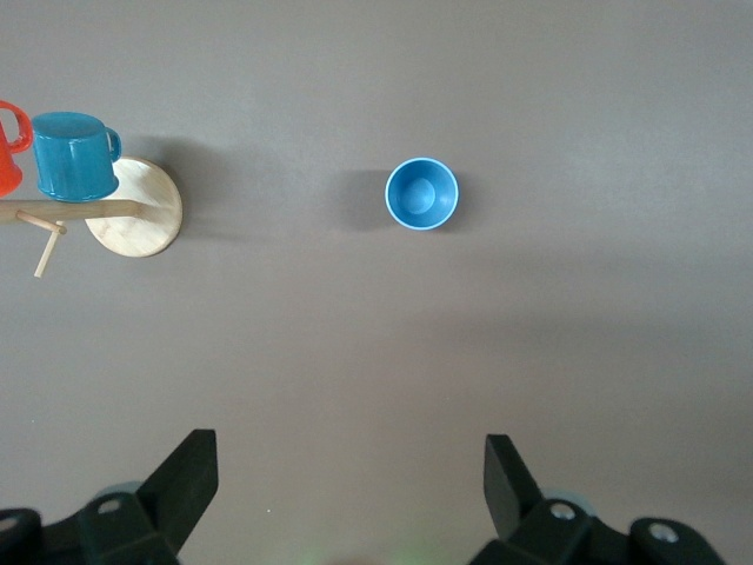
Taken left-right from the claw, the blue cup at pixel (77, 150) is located 11 inches to the left.
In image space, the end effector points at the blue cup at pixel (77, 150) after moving up.
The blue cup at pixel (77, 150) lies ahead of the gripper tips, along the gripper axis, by 12 inches.
